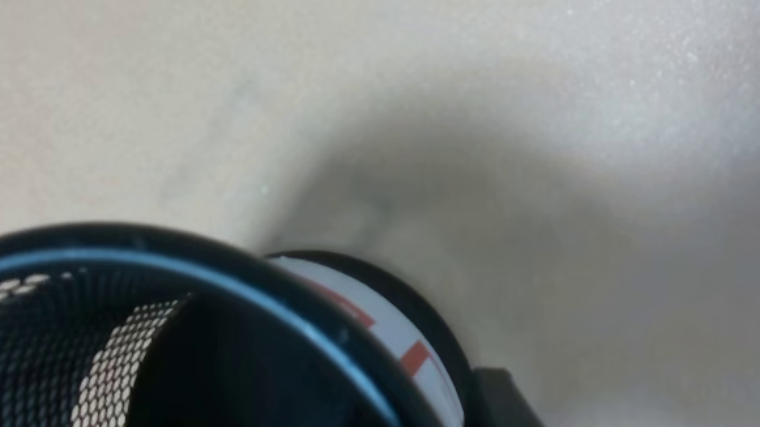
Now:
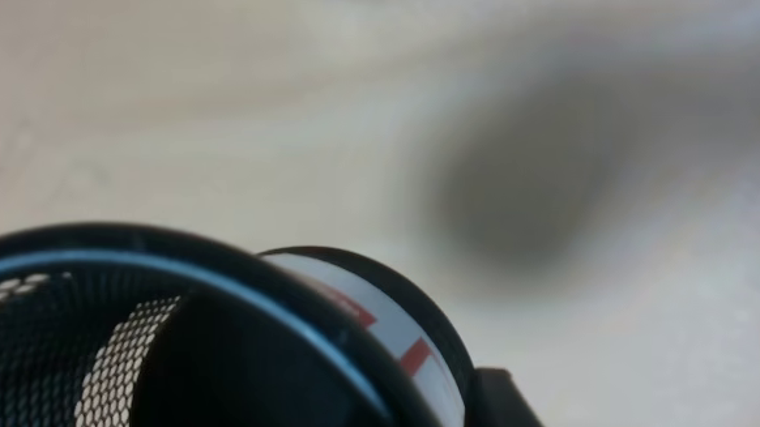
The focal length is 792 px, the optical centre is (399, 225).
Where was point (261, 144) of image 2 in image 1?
[687, 161]
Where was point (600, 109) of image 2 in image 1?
out of view
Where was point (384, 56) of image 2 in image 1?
out of view
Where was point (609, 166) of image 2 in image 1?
out of view
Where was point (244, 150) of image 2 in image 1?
[653, 171]
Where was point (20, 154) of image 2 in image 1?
[248, 152]
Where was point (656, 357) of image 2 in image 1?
out of view
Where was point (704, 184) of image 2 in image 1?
out of view
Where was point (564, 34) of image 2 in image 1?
out of view
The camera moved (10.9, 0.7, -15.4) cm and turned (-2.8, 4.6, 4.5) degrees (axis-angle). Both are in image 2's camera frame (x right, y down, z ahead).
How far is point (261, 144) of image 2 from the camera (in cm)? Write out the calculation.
Same point in image 1: (687, 161)
Lens distortion: small
With the camera's turn undone = (687, 161) rotated by (2.8, -4.6, -4.5) degrees = (611, 104)
Disparity in x = 611 - 261 = 350 px
Pixels from centre = 611 - 399 = 212 px
Depth = (focal length * move right - pixels from centre * move ahead) / disparity = (792 * 10.9 - 212 * (-15.4)) / 350 = (8632.8 - (-3264.8)) / 350 = 11897.6 / 350 = 34.0 cm
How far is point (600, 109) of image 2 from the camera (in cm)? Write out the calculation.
Same point in image 1: out of view, so can't triangulate
Depth by eye: about 33.6 cm
